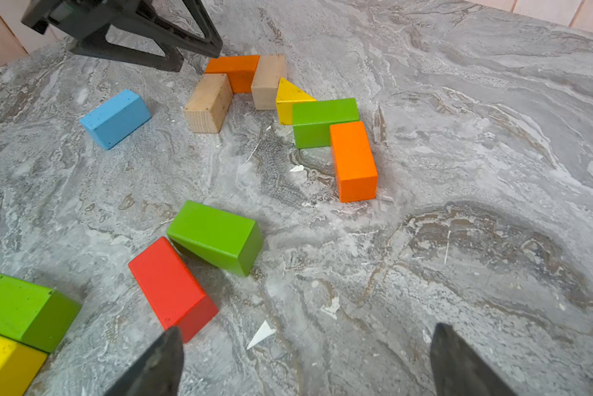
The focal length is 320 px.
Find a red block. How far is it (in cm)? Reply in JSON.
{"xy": [181, 303], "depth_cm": 19.6}
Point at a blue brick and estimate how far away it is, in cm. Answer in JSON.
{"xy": [121, 114], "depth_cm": 32.7}
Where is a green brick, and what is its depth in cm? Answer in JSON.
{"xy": [30, 313], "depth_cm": 19.9}
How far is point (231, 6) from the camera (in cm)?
52.8
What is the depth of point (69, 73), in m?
0.437
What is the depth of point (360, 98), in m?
0.348
